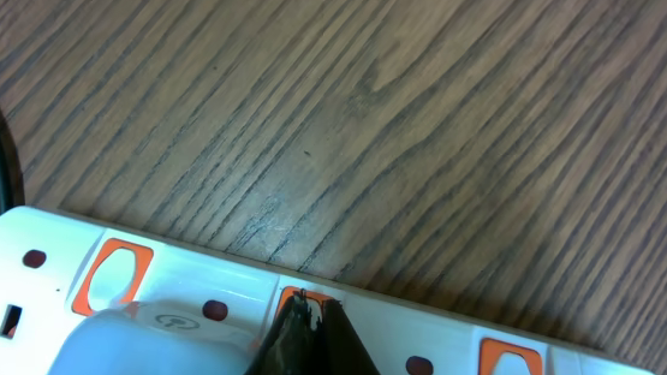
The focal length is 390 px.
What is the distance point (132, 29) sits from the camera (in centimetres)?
14.2

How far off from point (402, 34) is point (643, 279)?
0.111 metres

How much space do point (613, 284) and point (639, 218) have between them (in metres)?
0.023

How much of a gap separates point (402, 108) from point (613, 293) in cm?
8.8

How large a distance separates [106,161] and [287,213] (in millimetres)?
68

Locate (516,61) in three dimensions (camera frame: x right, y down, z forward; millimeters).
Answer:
(64, -44, 136)

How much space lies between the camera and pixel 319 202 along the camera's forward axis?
13.1 centimetres

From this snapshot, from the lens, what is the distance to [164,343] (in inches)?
2.83

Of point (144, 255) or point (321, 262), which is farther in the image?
point (321, 262)

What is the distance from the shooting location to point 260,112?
13.6 centimetres

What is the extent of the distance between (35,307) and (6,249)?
0.019m

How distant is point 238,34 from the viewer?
141 millimetres

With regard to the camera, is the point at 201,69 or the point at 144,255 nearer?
the point at 144,255

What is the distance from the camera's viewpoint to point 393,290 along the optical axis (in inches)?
4.98

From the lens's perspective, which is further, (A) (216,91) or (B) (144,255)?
(A) (216,91)

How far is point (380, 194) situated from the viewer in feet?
0.429

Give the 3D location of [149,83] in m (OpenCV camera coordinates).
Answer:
(-0.067, -0.038, 0.139)

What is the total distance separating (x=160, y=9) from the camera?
5.64 inches

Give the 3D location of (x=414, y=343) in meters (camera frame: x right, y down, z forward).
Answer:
(0.020, 0.040, 0.101)

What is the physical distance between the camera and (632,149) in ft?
0.429
